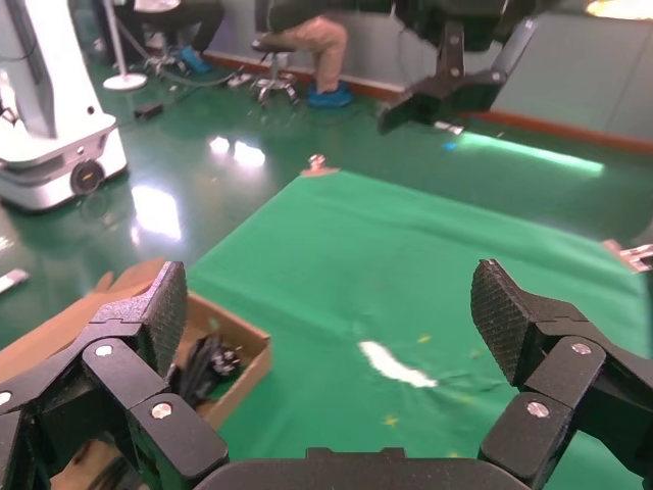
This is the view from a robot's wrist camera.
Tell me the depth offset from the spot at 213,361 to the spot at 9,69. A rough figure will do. 5 ft.
